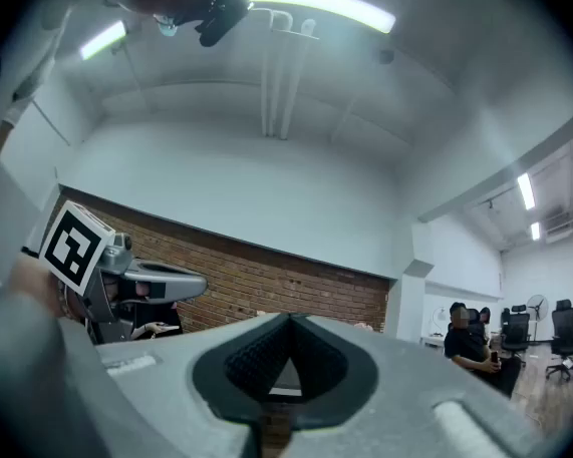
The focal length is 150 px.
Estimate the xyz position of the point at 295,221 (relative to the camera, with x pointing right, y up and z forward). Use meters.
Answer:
(0.084, 0.066, 1.416)

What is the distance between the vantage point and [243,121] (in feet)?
5.93

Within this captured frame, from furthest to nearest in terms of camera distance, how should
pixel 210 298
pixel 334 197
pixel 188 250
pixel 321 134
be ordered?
pixel 321 134, pixel 334 197, pixel 188 250, pixel 210 298

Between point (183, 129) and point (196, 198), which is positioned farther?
point (183, 129)

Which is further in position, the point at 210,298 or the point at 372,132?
the point at 372,132

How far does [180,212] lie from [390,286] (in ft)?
7.71

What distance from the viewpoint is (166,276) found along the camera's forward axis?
0.428ft

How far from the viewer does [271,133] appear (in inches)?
68.12

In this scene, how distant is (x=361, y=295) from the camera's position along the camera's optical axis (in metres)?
1.41

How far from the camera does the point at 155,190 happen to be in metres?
1.29

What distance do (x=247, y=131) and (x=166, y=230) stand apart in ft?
4.94

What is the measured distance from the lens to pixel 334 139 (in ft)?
6.22

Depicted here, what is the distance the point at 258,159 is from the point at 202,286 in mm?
1691

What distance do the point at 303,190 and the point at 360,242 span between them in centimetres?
79.8

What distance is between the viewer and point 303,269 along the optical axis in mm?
1411

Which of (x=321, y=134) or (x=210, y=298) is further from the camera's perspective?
(x=321, y=134)

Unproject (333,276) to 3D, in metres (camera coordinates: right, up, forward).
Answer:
(0.473, -0.472, 1.433)

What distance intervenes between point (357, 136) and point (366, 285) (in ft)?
6.36

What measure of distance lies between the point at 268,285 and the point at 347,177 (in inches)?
59.78

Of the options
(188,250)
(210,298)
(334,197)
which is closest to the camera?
(210,298)

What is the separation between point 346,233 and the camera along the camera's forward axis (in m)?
1.47

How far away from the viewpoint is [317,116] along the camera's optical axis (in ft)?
5.56

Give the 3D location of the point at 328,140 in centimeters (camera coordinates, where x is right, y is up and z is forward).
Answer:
(58.2, 124.3, 192.5)
